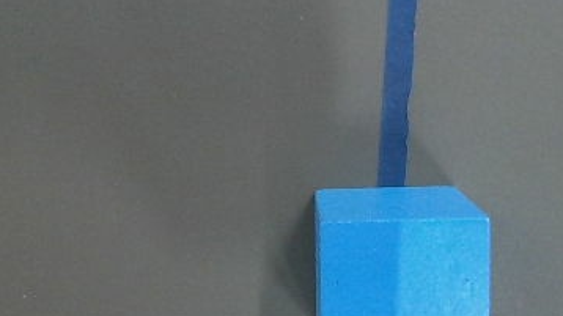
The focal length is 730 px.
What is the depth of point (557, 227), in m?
0.257
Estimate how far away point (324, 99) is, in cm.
24.8
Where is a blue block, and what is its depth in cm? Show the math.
Location: (401, 250)
Edges: (318, 264), (489, 264)
Size in pixels = 489 - 318 = 171 px
Actual size ~ 4.8 cm
Distance = focal length * actual size / size in pixels = 730 * 4.8 / 171 = 20.5 cm
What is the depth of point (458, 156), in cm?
25.2
